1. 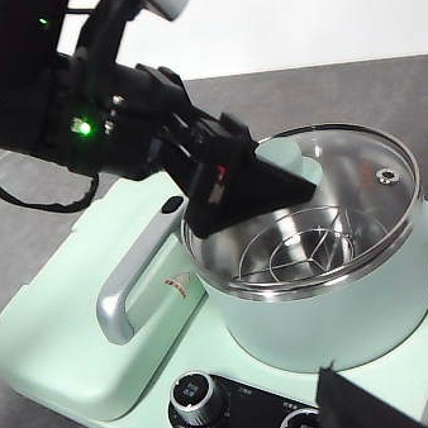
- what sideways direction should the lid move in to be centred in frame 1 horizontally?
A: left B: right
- A
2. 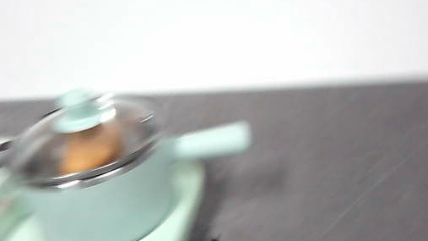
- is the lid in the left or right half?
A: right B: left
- B
